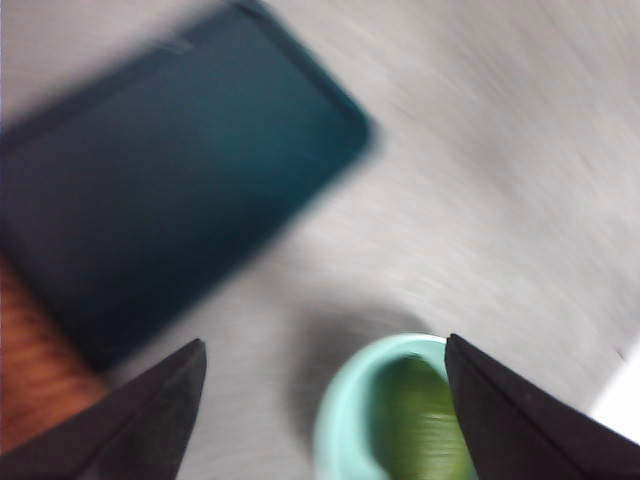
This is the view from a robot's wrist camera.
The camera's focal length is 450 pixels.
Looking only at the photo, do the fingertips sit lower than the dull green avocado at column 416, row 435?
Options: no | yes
no
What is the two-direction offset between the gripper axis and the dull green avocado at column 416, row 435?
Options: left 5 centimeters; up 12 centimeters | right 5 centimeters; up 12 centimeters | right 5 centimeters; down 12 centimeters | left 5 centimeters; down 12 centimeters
right 5 centimeters; down 12 centimeters
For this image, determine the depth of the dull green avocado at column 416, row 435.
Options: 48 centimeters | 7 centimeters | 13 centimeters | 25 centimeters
25 centimeters
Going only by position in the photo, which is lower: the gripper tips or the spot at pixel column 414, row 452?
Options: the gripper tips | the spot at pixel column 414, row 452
the spot at pixel column 414, row 452
